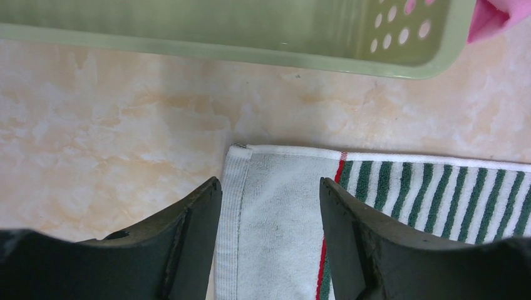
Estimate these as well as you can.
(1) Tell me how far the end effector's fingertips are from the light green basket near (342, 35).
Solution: The fingertips are 4.6 in from the light green basket near (342, 35).
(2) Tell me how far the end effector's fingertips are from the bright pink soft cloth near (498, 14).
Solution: The fingertips are 7.0 in from the bright pink soft cloth near (498, 14).
